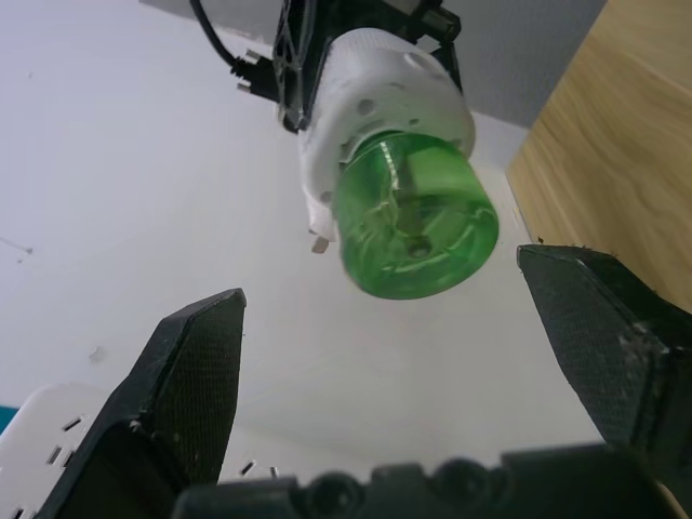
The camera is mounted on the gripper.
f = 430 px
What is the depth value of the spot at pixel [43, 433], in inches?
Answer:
8.9 inches.
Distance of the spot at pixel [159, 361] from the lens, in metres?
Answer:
0.069 metres.
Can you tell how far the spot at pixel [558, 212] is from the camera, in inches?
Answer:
19.5 inches.
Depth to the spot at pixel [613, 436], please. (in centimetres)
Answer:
7.0 centimetres.
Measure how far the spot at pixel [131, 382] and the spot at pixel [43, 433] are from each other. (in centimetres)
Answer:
22.0 centimetres.
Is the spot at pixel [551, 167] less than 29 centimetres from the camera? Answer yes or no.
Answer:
No.
